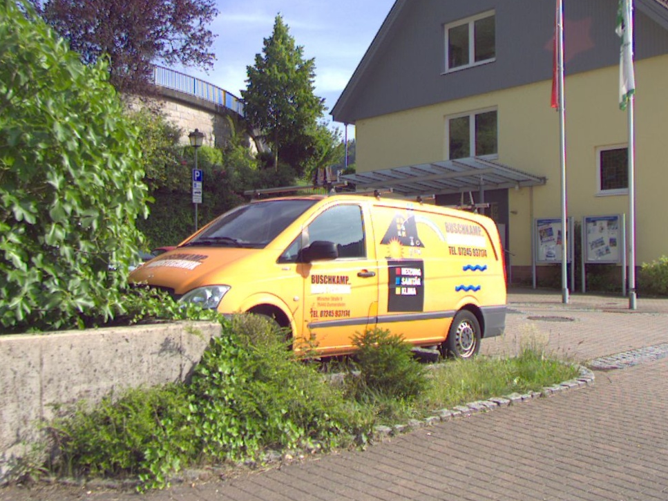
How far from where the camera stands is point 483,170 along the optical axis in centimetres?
2127

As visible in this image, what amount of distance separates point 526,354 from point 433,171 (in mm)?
15293

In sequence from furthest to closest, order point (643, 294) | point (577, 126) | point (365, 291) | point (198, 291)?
point (577, 126)
point (643, 294)
point (365, 291)
point (198, 291)

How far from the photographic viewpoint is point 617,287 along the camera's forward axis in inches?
829

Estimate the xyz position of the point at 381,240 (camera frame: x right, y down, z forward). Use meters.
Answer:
(0.48, -0.11, 7.41)

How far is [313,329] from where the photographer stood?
662 cm

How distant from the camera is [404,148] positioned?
27046 millimetres

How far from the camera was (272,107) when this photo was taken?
128 feet

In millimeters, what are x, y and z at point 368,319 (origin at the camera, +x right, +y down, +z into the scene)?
(334, 678, 7126)

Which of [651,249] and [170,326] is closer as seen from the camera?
[170,326]

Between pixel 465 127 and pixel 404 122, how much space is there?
2.32 metres

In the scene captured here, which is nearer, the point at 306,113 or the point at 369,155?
the point at 369,155

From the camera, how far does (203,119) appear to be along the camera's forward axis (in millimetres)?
35762

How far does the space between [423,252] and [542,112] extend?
1696cm

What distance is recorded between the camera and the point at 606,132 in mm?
21814

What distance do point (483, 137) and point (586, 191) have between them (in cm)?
660

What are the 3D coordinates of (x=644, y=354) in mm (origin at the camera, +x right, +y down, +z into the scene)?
(4132, 1349, 9841)

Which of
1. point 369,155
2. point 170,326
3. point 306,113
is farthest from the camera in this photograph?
point 306,113

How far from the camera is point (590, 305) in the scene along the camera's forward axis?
17.1 m

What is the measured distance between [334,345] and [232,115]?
31.4m

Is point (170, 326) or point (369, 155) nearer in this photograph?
point (170, 326)

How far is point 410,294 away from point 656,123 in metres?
16.2

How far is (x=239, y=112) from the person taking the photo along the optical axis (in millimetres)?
38914
